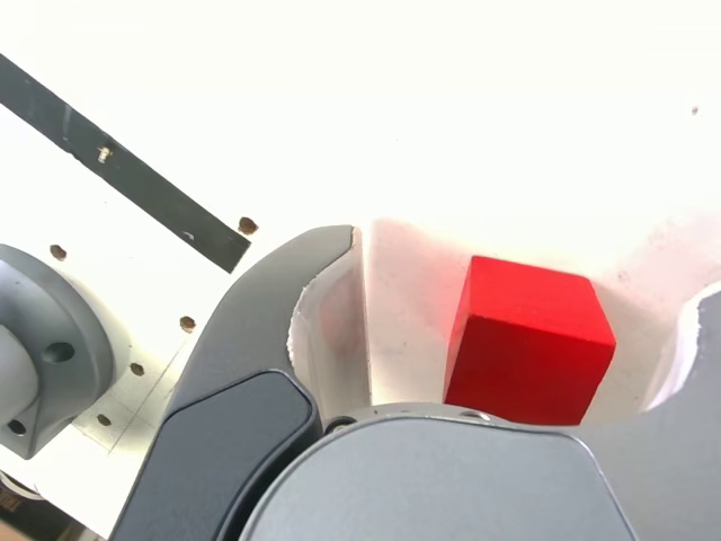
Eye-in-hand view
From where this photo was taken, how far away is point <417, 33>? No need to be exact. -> approximately 0.13 metres
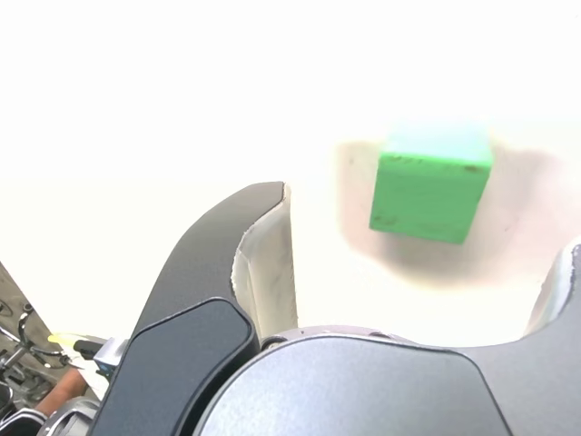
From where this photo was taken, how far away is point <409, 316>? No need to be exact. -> approximately 0.24 metres
